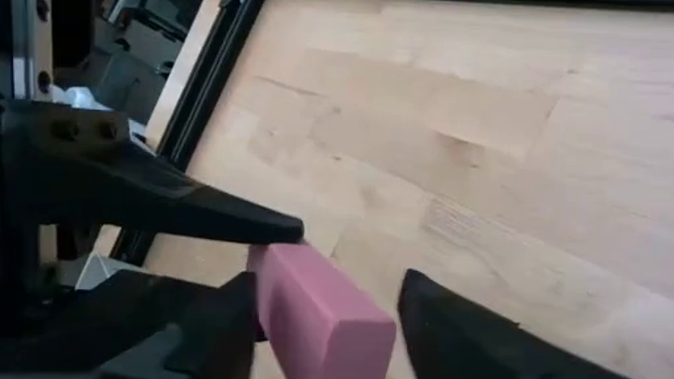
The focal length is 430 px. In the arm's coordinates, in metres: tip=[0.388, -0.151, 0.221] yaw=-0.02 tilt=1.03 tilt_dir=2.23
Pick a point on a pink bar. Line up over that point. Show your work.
Pink bar: at (331, 330)
Where the gripper would land: (334, 283)
Error right in the image ≈ 0.015 m
Error up in the image ≈ -0.015 m
Image right, in the arm's axes = (cos(yaw), sin(yaw)) = (cos(-0.02), sin(-0.02)) = (1.000, -0.020)
Image up, in the arm's axes = (-sin(yaw), cos(yaw)) = (0.020, 1.000)
Move = error right × image right + error up × image up = 0.015 × (1.000, -0.020) + (-0.015) × (0.020, 1.000) = (0.015, -0.015) m
Goal = tip + move = (0.388, -0.151) + (0.015, -0.015) = (0.403, -0.166) m
Distance to move = √(0.015² + (-0.015)²) = 0.021 m
Lined up already (within 0.02 m)? 0.021 ≥ 0.02, so no
